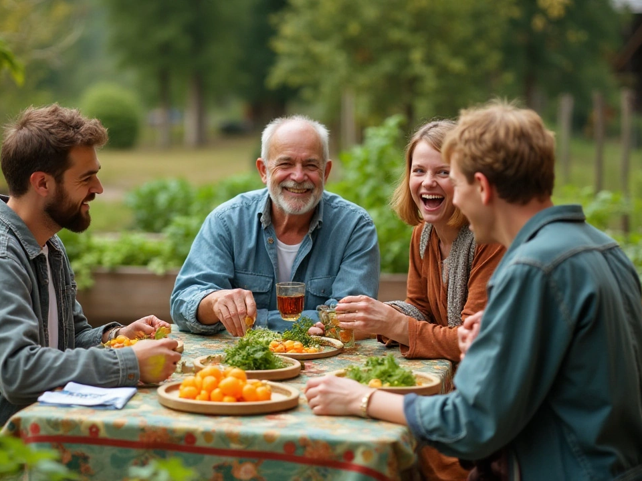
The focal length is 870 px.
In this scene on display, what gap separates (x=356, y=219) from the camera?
13.3 feet

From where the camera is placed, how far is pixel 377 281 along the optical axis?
13.0 ft

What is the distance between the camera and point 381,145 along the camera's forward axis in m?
7.55

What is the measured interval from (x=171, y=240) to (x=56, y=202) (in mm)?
4638

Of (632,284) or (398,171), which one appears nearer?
(632,284)

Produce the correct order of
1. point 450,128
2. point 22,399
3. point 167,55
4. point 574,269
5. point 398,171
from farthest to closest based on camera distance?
point 167,55
point 398,171
point 450,128
point 22,399
point 574,269

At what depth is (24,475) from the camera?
7.62 feet

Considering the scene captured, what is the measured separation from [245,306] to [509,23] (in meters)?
22.6

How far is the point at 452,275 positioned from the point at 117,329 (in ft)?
4.39

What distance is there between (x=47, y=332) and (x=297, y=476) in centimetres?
128

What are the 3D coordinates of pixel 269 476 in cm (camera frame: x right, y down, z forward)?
(-13, 61, 225)

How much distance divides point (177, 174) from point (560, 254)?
914 inches

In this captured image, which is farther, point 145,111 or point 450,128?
point 145,111

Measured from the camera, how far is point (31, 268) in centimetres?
292

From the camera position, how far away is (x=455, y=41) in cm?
1635

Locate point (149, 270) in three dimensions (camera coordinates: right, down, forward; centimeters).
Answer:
(-148, 26, 743)

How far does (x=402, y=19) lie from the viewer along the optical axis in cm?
1568

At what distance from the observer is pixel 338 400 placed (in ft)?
7.91

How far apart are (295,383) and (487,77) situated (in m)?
17.2

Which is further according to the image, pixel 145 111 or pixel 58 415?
pixel 145 111

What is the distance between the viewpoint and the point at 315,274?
13.0 ft

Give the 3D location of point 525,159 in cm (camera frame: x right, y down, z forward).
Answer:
(52, -21, 225)

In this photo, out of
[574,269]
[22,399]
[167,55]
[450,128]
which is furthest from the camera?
[167,55]
